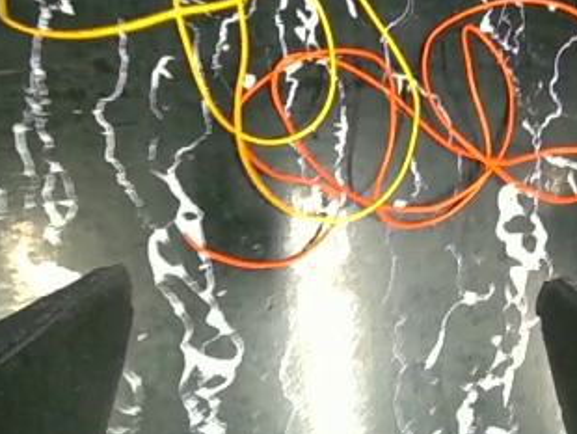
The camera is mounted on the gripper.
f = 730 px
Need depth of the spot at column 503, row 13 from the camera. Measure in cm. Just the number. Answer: 34.4
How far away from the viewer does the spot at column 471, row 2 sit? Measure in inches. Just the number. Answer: 13.4
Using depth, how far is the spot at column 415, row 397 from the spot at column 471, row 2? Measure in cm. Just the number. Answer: 19.2
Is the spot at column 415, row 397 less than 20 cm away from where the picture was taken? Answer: Nope.
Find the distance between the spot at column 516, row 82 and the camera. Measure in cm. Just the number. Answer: 34.6
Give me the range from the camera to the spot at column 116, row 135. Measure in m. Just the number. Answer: 0.324
